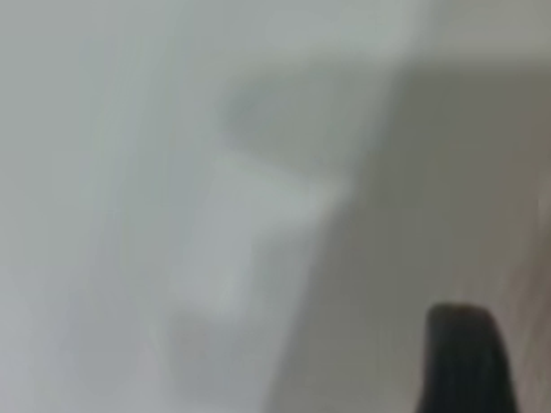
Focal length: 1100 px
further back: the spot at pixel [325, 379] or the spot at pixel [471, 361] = the spot at pixel [325, 379]
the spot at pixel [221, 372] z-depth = 259 millimeters
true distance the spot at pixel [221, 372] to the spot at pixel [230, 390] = 5 millimeters
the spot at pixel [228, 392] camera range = 259 millimeters
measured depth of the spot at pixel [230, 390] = 259 millimeters
